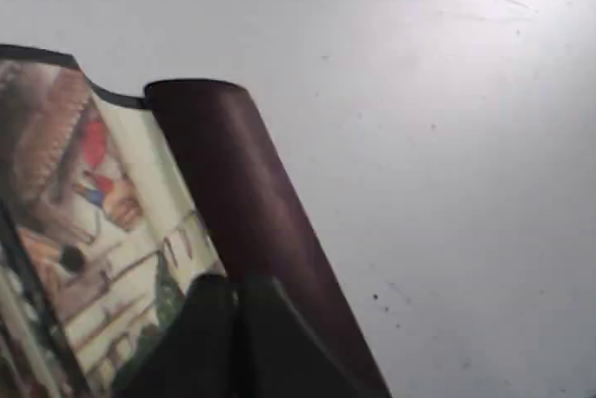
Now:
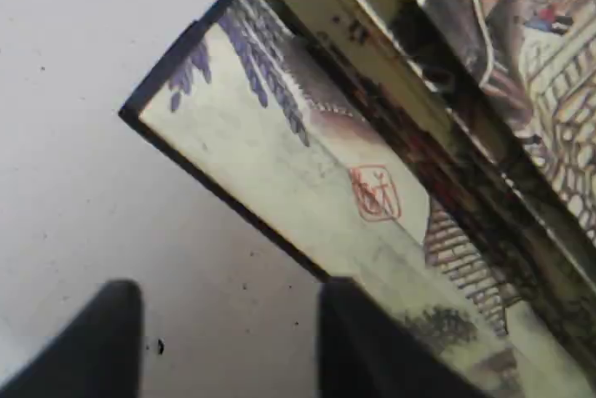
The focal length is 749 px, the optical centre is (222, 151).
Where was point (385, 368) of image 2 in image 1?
on the gripper
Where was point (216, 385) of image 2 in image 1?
out of view
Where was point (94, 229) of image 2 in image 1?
out of view
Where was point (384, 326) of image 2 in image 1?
on the gripper
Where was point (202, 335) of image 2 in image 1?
out of view
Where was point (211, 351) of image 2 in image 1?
out of view
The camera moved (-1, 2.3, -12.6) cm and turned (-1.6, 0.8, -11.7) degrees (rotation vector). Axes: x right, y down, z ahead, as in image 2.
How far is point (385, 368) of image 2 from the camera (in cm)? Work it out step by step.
In image 1: it moves with the camera, so can't triangulate
Depth ≈ 8.7 cm
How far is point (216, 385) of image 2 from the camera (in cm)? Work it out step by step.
In image 1: out of view, so can't triangulate
Depth ≈ 22.7 cm
